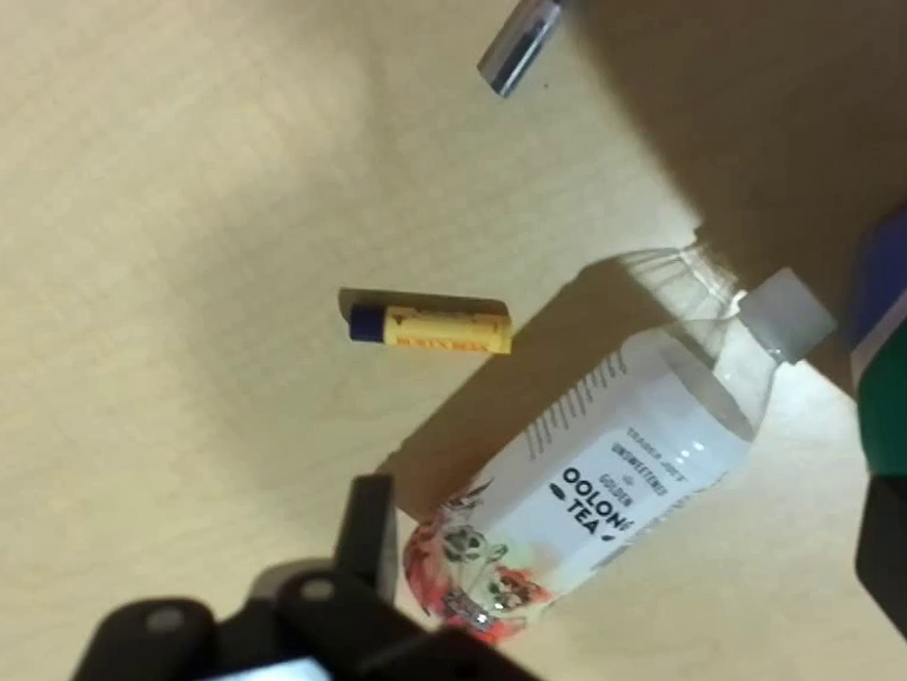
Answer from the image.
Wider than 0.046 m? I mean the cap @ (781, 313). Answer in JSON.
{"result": false}
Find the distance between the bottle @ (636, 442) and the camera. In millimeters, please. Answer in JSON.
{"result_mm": 326}
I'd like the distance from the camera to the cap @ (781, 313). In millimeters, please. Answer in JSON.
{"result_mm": 336}
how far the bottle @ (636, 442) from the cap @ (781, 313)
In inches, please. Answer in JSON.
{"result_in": 3.1}
